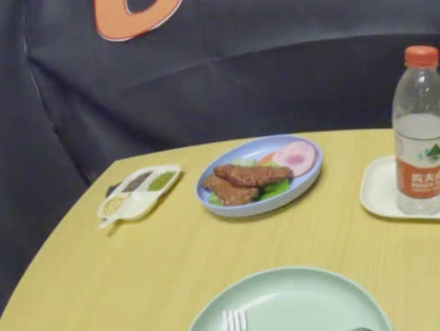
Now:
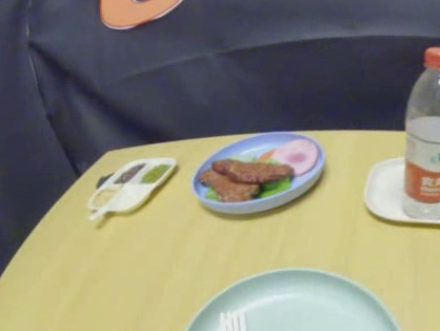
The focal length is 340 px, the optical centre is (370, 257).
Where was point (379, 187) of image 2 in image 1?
[374, 185]
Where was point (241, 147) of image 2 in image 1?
[242, 151]
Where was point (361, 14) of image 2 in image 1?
[352, 14]
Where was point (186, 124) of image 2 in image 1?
[190, 131]
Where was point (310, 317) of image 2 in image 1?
[306, 313]
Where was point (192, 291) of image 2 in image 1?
[197, 292]
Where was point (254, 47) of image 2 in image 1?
[249, 53]
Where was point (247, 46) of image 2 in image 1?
[243, 53]
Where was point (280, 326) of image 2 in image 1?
[278, 322]
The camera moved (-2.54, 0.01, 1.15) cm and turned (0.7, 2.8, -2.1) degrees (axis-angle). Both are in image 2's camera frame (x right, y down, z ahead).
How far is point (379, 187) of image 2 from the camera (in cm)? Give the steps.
Match in image 1: (374, 185)
Lens distortion: too large to triangulate
Estimated depth ≈ 47.9 cm
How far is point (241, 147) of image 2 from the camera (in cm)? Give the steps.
Match in image 1: (242, 151)
Lens distortion: too large to triangulate
Estimated depth ≈ 53.3 cm
